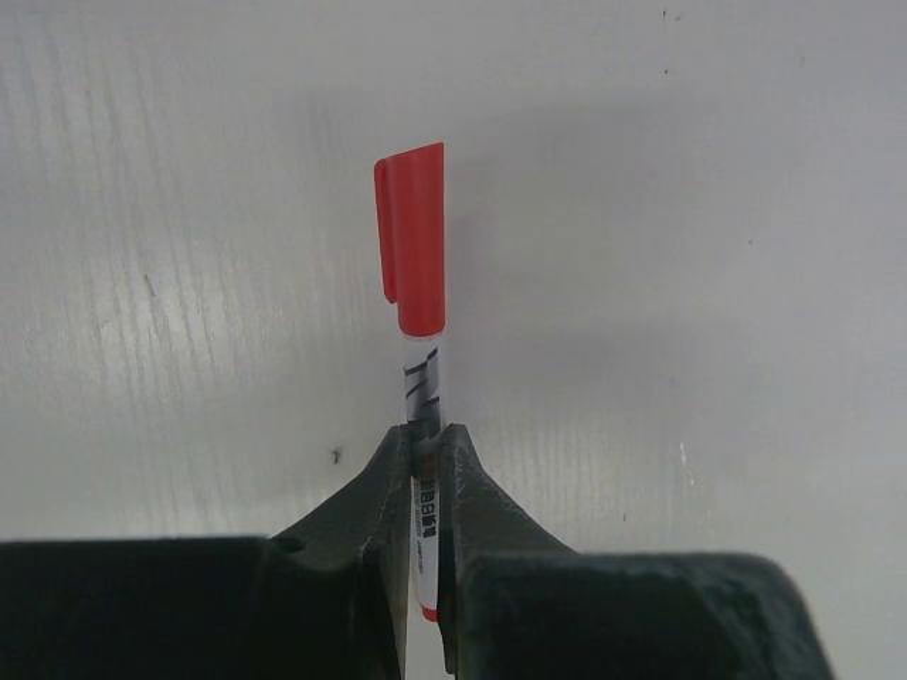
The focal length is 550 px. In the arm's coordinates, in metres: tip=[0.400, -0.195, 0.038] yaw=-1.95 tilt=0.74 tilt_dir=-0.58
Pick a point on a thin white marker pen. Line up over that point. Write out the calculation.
Thin white marker pen: pixel (421, 386)
Going straight down, the gripper lands at: (420, 419)
Offset right in the image ≈ -0.004 m
Offset up in the image ≈ 0.017 m
Image right, in the arm's axes = (cos(yaw), sin(yaw)) = (cos(-1.95), sin(-1.95)) = (-0.370, -0.929)
Image up, in the arm's axes = (-sin(yaw), cos(yaw)) = (0.929, -0.370)
Move = offset right × image right + offset up × image up = -0.004 × (-0.370, -0.929) + 0.017 × (0.929, -0.370) = (0.017, -0.003) m
Goal = tip + move = (0.400, -0.195) + (0.017, -0.003) = (0.417, -0.198) m
Distance to move = √(0.017² + (-0.003)²) = 0.017 m
Lined up before the move (within 0.02 m)? 0.017 < 0.02, so yes
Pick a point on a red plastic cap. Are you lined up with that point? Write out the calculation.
Red plastic cap: pixel (413, 234)
Going straight down, the gripper lands at: (420, 419)
Offset right in the image ≈ -0.008 m
Offset up in the image ≈ 0.051 m
Image right, in the arm's axes = (cos(yaw), sin(yaw)) = (cos(-1.95), sin(-1.95)) = (-0.370, -0.929)
Image up, in the arm's axes = (-sin(yaw), cos(yaw)) = (0.929, -0.370)
Move = offset right × image right + offset up × image up = -0.008 × (-0.370, -0.929) + 0.051 × (0.929, -0.370) = (0.050, -0.011) m
Goal = tip + move = (0.400, -0.195) + (0.050, -0.011) = (0.450, -0.206) m
Distance to move = √(0.050² + (-0.011)²) = 0.051 m
Lined up (within 0.02 m)? 0.051 ≥ 0.02, so no
